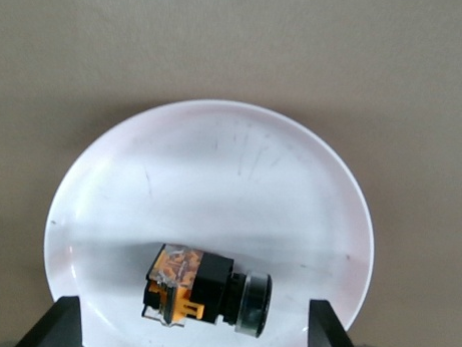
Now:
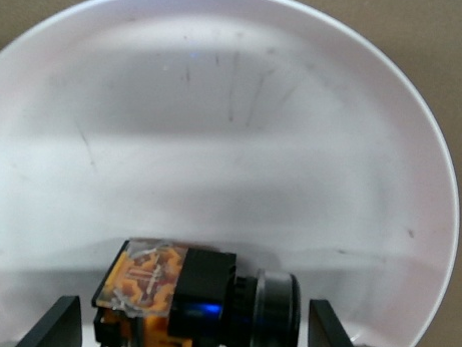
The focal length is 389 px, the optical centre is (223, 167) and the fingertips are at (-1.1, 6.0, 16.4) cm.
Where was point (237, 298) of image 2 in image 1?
[233, 284]
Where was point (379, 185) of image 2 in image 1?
[327, 223]
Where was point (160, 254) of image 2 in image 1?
[186, 254]
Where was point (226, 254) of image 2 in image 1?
[228, 258]
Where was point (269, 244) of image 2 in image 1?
[255, 255]
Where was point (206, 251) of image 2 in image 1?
[215, 255]
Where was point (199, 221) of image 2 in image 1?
[212, 235]
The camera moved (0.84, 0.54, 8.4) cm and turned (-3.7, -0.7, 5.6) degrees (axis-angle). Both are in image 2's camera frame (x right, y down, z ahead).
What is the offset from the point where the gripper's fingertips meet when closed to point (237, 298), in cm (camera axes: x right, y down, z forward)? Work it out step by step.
Same point in image 1: (233, 284)
Lens distortion: small
With the camera's turn undone = (233, 284) rotated by (3.7, 0.7, -5.6) degrees = (248, 255)
Shift in y = 255 - 298 = -43 px
Pixels from centre = 255 - 167 = 88 px
Depth = (focal length × move down - pixels from centre × move ahead) / shift = (389 × 0.54 - 88 × 8.4) / (-43) = (210.06 - 739.2) / (-43) = -529.14 / (-43) = 12.3 cm
Right of the camera = (x - centre x) × depth / focal length = (237 - 223) × 12.3 / 389 = 0.4 cm
Down from the camera = (y - centre y) × depth / focal length = (298 - 167) × 12.3 / 389 = 4.1 cm
From the fingertips = (right, down, depth) - fingertips = (0.4, 4.1, 12.3) - (-1.1, 6.0, 16.4) = (1.5, -1.9, -4.1) cm
Is that point where the fingertips would close? no
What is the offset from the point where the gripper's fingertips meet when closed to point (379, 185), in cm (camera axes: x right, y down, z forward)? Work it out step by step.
Same point in image 1: (327, 223)
Lens distortion: small
With the camera's turn undone = (327, 223) rotated by (3.7, 0.7, -5.6) degrees = (335, 187)
Shift in x = 335 - 379 = -44 px
Pixels from centre = 335 - 223 = 112 px
Depth = (focal length × move right - pixels from centre × move ahead) / shift = (389 × 0.84 - 112 × 8.4) / (-44) = (326.76 - 940.8) / (-44) = -614.04 / (-44) = 14.0 cm
Right of the camera = (x - centre x) × depth / focal length = (379 - 223) × 14.0 / 389 = 5.6 cm
Down from the camera = (y - centre y) × depth / focal length = (185 - 167) × 14.0 / 389 = 0.6 cm
From the fingertips = (right, down, depth) - fingertips = (5.6, 0.6, 14.0) - (-1.1, 6.0, 16.4) = (6.7, -5.4, -2.4) cm
Is that point where the fingertips would close? no
